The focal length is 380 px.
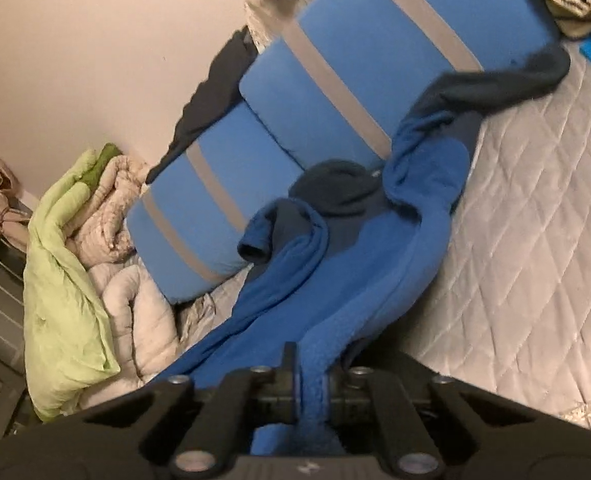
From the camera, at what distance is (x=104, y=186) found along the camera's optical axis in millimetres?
1122

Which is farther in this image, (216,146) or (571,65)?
(216,146)

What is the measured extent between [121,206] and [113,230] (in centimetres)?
9.3

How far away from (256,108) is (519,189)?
530 millimetres

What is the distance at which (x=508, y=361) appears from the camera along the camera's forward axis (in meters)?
0.280

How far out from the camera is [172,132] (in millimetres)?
1193

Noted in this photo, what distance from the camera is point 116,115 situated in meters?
1.187

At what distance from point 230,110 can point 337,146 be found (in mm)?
266

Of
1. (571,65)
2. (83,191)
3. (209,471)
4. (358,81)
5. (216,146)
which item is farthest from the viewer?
(83,191)

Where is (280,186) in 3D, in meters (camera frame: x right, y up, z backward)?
(-0.032, 0.112, -0.794)

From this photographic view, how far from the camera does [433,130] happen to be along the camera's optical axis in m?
0.533

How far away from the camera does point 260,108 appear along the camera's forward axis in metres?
0.733

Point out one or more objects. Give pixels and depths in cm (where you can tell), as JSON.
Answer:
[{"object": "bed", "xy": [564, 248], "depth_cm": 29.2}, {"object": "blue fleece garment", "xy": [359, 273]}, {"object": "striped pillows", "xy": [359, 85], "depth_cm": 61.7}]

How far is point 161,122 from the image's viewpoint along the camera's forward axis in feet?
3.855

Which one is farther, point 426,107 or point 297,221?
point 297,221

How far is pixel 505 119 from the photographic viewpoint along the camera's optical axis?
0.455m

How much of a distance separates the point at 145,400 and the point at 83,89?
1.399m

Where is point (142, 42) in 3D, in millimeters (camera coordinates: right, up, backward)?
(-463, 605, -979)
